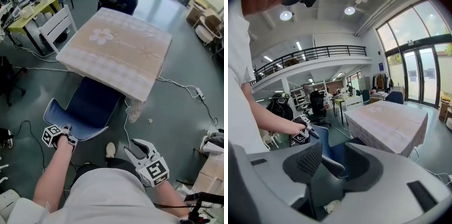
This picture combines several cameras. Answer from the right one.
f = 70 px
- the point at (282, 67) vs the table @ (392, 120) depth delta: 6.8 ft.
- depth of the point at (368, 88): 14.3 ft.
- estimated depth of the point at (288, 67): 7.7 ft.
